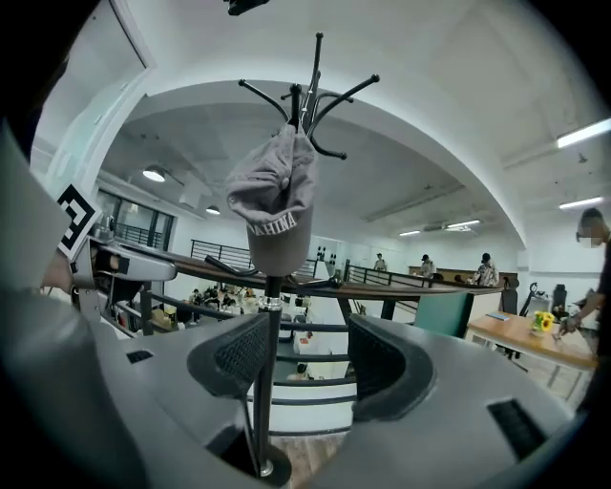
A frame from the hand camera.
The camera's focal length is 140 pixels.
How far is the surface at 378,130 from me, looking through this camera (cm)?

89.2 cm, roughly.

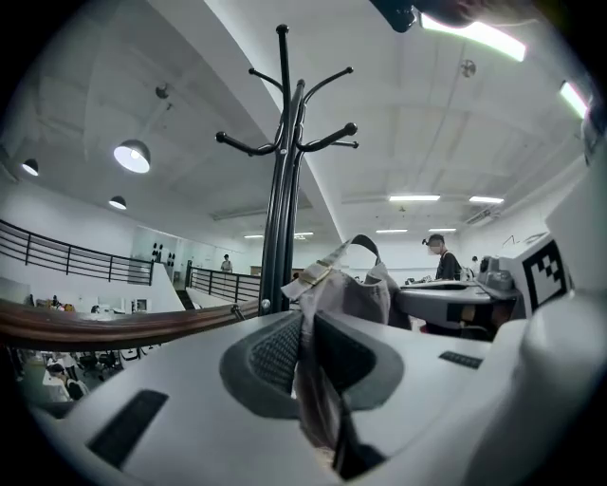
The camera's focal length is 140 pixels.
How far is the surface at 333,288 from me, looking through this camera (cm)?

12.0 cm, roughly.

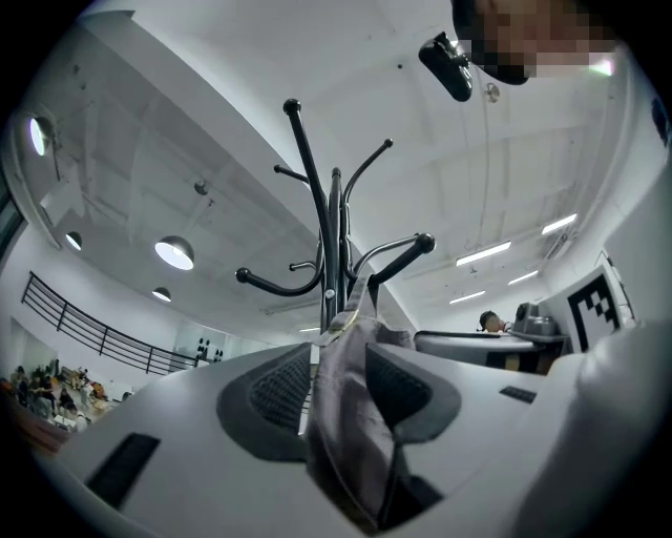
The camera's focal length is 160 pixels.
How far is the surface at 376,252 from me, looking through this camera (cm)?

27.8 cm, roughly.

